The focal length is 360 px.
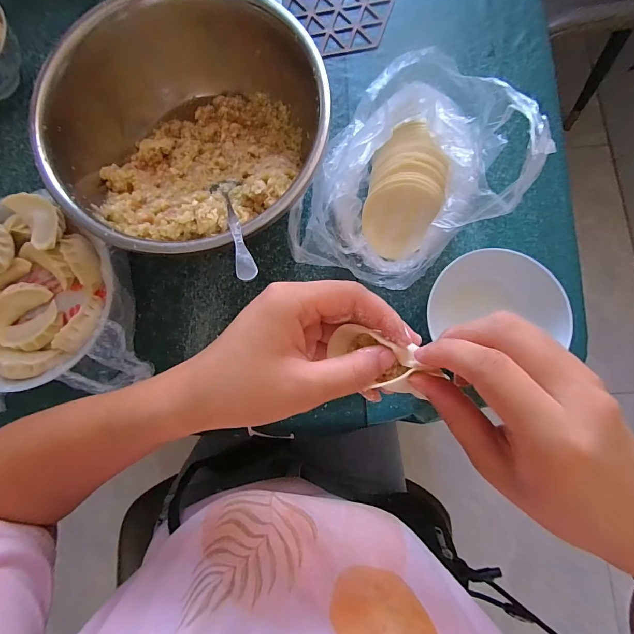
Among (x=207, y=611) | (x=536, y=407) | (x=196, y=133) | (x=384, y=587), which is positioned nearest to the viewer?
(x=536, y=407)

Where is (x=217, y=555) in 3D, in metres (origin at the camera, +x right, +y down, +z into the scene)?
(-0.061, 0.142, 0.223)

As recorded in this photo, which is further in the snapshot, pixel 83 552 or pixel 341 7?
pixel 83 552

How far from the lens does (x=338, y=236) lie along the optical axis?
1.183 feet

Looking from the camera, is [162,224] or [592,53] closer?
[162,224]

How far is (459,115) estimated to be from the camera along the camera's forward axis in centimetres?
32.2

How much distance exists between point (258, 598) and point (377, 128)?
35.7 centimetres

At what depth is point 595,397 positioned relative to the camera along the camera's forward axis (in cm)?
15.0

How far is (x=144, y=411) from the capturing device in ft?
0.592

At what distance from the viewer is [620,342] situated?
1205mm

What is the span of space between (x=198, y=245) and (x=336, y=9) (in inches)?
14.67

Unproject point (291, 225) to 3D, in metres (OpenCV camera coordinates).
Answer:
(-0.024, -0.085, 0.315)

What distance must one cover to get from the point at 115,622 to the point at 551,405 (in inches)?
9.49

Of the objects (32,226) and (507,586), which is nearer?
(32,226)

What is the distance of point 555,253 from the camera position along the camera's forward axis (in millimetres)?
392

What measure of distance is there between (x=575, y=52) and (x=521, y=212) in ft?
3.709

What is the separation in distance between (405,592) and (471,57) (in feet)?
1.731

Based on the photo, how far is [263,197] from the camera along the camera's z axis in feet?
1.045

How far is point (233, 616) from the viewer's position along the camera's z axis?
20.3cm

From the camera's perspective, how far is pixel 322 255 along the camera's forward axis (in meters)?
0.317

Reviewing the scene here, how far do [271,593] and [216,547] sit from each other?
42 mm

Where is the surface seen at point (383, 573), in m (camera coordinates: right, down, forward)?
(0.041, 0.161, 0.240)

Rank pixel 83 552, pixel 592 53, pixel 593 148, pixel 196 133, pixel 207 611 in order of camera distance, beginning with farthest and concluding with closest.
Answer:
pixel 593 148 → pixel 592 53 → pixel 83 552 → pixel 196 133 → pixel 207 611
